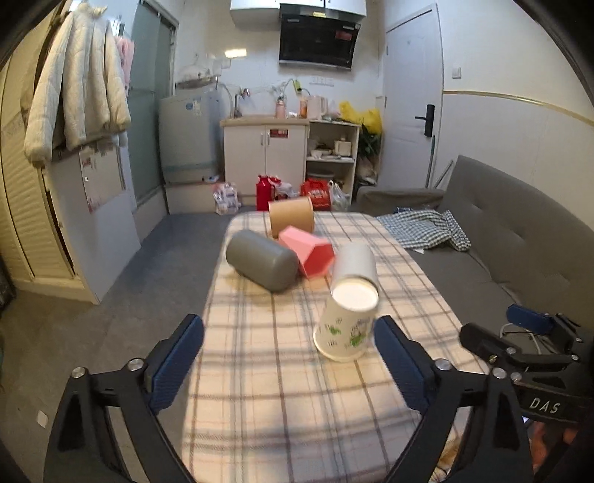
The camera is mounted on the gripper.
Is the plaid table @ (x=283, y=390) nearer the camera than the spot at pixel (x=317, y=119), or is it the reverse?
the plaid table @ (x=283, y=390)
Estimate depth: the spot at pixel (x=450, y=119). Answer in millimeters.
about 998 millimeters
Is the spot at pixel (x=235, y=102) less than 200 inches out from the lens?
yep
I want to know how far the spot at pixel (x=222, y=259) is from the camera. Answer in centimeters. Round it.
about 42 centimeters
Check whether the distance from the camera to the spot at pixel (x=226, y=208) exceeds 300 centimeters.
nope
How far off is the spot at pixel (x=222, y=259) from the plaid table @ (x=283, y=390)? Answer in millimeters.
about 272 millimeters
